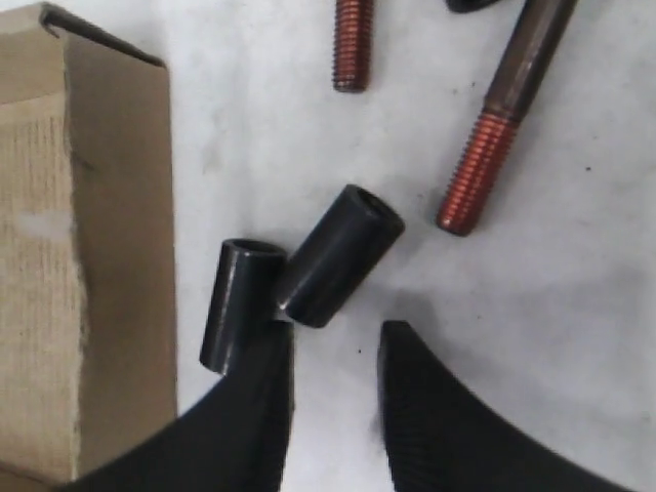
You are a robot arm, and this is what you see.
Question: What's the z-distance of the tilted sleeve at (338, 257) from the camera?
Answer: 11.7 cm

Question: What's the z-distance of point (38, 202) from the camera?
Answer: 18.2 cm

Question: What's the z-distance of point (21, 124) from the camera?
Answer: 18.5 cm

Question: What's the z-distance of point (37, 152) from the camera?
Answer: 18.2 cm

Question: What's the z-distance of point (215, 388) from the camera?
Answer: 8.6 cm

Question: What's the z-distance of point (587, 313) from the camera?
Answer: 10.9 cm

